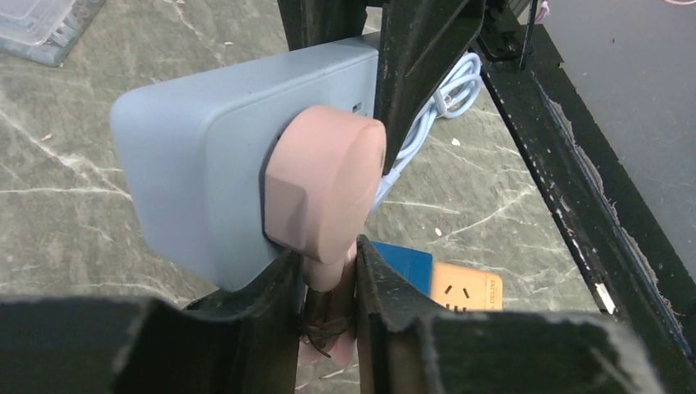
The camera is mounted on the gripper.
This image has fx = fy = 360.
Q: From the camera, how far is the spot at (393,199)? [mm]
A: 347 mm
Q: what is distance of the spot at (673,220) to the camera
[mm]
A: 403 mm
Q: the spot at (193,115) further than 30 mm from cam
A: yes
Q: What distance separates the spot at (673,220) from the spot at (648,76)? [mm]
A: 216 mm
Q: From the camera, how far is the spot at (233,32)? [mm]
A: 382 mm
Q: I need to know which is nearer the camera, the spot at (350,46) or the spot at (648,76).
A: the spot at (350,46)
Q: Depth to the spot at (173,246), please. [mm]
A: 77 mm
